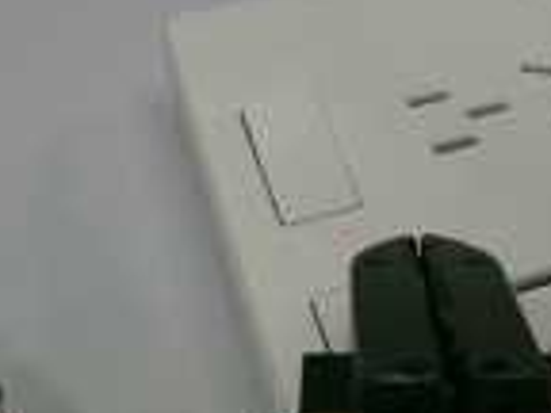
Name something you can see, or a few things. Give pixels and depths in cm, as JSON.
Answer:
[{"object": "power strip", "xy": [533, 181], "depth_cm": 13.5}]

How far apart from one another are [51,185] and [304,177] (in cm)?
6.6

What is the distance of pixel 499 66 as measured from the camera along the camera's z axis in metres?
0.156

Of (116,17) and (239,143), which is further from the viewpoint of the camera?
(116,17)

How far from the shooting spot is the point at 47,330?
0.508 feet

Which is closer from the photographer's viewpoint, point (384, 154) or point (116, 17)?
point (384, 154)

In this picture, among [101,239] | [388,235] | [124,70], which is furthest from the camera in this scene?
[124,70]

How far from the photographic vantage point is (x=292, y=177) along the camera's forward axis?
14.0 centimetres

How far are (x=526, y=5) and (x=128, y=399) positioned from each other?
0.357ft

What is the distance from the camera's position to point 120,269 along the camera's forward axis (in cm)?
16.3

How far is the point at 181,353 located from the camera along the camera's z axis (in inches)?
5.85

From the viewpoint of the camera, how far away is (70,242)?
0.169 metres

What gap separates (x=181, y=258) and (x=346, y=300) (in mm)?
51

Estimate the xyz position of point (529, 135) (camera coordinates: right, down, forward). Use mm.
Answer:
(45, -12, 143)

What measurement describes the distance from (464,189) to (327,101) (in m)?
0.032

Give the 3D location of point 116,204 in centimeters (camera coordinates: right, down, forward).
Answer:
(-3.2, 0.0, 17.5)

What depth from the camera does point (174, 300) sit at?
0.157 m

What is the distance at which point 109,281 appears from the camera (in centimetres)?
16.1
